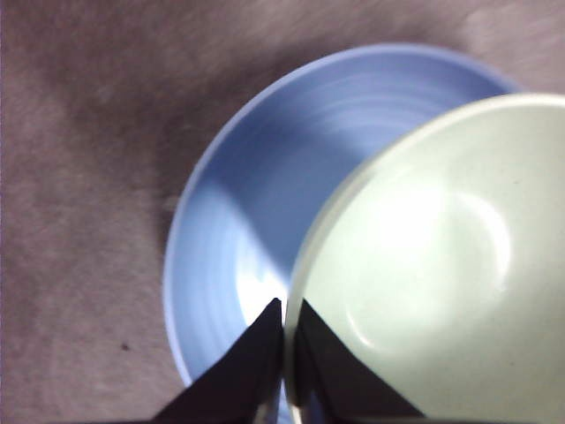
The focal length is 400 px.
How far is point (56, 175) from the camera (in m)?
0.17
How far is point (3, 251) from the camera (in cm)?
16.8
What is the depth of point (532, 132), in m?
0.12
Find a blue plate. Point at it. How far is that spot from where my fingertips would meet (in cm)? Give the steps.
Where the fingertips would meet: pixel (292, 308), depth ≈ 12.3 cm
Blue plate: pixel (267, 172), depth ≈ 17.7 cm
Forward = object depth - fingertip depth = 17.7 - 12.3 = 5.4 cm
Right of the fingertips ≈ -1.0 cm
Down from the fingertips ≈ -4.7 cm
Distance = √(forward² + right² + down²) = √(5.4² + (-1.0)² + (-4.7)²) = 7.2 cm
